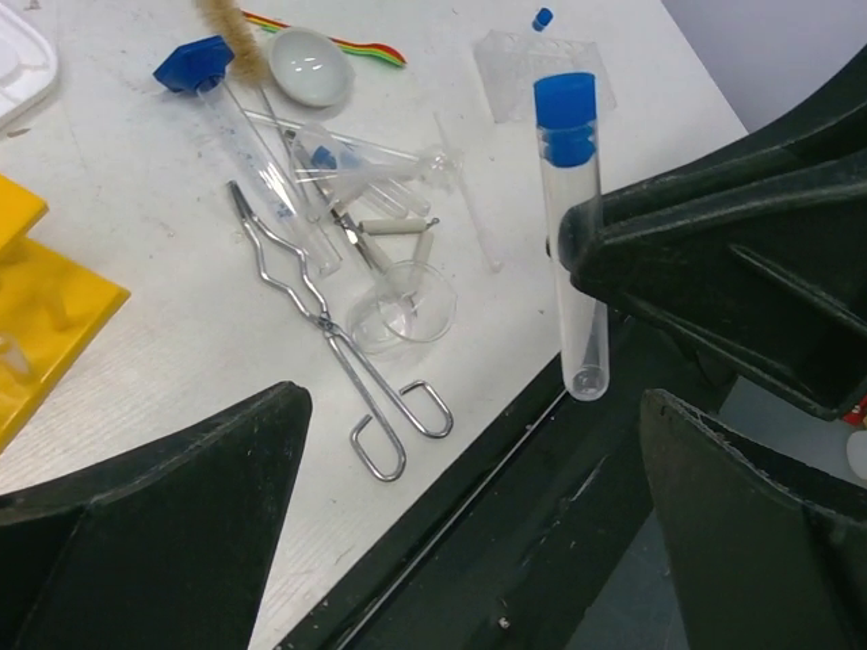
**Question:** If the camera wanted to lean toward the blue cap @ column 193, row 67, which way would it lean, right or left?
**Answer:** left

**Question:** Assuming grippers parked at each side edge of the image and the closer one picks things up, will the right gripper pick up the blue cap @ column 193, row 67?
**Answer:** no

